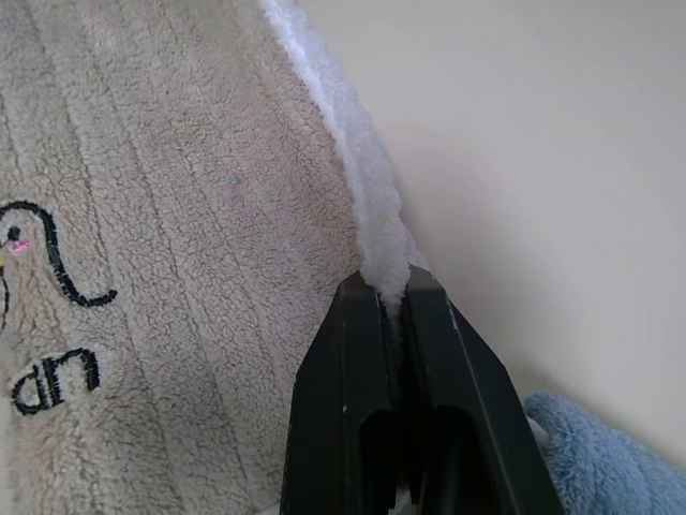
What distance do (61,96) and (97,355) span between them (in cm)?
6.7

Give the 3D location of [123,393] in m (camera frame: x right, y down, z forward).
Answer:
(-0.042, 0.027, 0.083)

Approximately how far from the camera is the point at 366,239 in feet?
0.294

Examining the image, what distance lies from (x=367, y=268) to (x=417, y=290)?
0.011m

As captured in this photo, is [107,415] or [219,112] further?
[219,112]

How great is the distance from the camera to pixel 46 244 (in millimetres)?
93

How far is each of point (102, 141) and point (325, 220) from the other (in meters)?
0.058

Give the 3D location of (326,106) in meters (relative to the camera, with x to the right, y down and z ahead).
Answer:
(-0.003, -0.041, 0.115)

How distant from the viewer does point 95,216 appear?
97mm

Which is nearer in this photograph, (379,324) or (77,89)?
(379,324)

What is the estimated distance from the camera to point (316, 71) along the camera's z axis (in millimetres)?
121

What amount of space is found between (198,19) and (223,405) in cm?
10.6

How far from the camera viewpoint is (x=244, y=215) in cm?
10.1

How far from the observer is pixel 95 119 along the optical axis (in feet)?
0.345

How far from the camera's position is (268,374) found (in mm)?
88

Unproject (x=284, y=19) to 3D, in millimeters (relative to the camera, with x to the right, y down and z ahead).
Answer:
(-16, -71, 125)

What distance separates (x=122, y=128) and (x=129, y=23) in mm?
36

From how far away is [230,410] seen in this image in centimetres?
8.5

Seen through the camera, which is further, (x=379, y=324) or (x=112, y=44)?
(x=112, y=44)

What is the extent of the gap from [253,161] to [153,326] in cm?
4.6

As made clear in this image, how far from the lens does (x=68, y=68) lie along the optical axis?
10.9 cm
